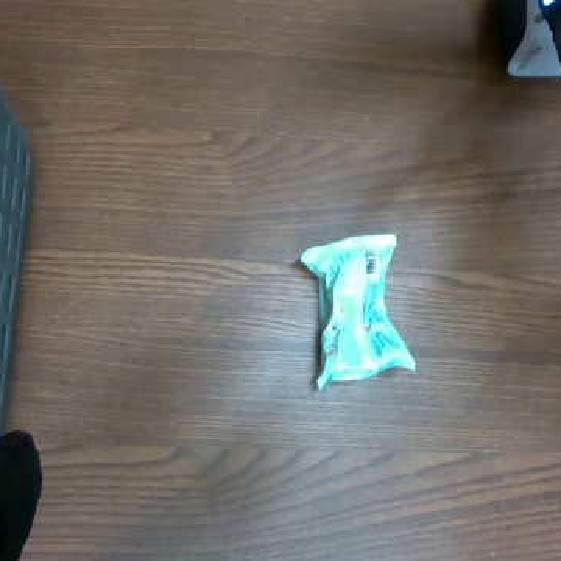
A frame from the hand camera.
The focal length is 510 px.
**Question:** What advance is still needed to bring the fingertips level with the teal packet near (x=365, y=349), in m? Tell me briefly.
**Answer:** Still 0.285 m.

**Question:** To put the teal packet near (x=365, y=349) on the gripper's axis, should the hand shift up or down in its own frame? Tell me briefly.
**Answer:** You'd move down.

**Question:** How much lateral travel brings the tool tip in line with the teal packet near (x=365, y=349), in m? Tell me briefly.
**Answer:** 0.056 m right, roughly.

